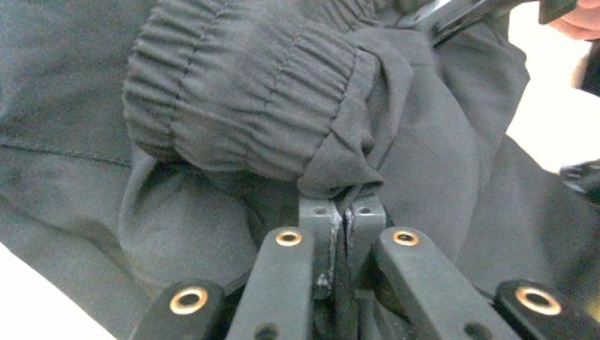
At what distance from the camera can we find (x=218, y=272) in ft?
0.342

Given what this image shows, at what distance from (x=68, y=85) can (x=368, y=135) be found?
0.150 m

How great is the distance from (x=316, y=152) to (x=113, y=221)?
106mm

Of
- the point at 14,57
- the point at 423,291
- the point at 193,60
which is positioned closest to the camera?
the point at 423,291

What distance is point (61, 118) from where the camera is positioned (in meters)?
0.153

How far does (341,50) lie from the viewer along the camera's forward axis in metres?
0.101

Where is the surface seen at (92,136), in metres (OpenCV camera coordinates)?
(-0.109, -0.018, 0.159)

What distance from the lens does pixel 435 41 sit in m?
0.172

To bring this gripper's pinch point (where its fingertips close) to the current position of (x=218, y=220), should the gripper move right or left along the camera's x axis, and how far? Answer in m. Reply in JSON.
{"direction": "left", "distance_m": 0.041}

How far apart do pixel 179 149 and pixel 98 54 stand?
10.3cm

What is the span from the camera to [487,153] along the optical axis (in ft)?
0.599

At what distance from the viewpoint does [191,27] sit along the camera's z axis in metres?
0.088

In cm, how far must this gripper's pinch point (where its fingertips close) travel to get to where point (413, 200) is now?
5.1

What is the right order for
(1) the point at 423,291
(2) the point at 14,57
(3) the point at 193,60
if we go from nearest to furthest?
1. (1) the point at 423,291
2. (3) the point at 193,60
3. (2) the point at 14,57

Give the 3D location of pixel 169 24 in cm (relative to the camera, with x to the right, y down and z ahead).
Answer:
(-3.8, -4.2, 8.9)

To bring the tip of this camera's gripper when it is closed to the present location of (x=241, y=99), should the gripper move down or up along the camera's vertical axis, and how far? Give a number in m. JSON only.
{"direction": "up", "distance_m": 0.031}

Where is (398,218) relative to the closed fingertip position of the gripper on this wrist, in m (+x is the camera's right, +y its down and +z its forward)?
(0.034, 0.014, 0.024)

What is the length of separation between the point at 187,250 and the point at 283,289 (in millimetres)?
64

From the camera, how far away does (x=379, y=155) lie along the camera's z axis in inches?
4.61

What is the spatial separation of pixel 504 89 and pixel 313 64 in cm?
15.6

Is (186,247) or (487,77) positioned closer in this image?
(186,247)

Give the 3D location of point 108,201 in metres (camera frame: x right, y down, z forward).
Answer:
(-0.092, 0.015, 0.146)

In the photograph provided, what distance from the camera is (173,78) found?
89 millimetres

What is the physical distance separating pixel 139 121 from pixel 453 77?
0.179m

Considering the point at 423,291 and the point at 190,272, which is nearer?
the point at 423,291

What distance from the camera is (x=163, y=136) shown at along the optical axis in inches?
3.72
